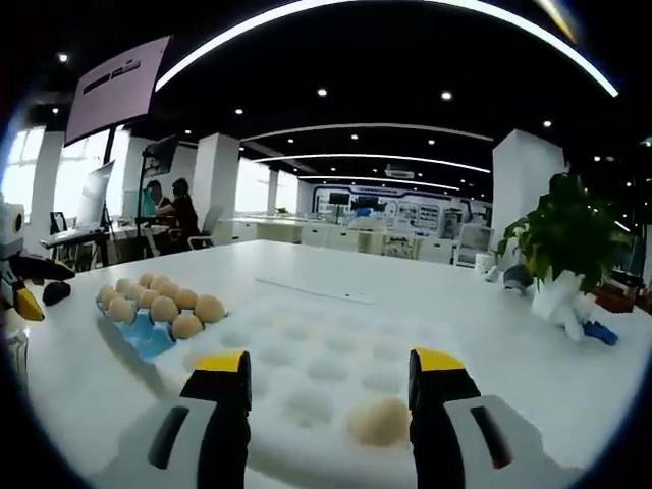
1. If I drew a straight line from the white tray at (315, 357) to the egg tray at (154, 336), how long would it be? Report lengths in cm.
Approx. 19.0 cm
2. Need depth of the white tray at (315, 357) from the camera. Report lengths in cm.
Approx. 19.9 cm
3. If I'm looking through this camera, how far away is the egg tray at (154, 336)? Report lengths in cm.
Approx. 17.2 cm
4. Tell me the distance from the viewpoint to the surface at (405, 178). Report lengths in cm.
Approx. 558.5 cm
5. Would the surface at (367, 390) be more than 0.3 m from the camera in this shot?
Nope
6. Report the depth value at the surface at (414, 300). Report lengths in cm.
Approx. 46.3 cm
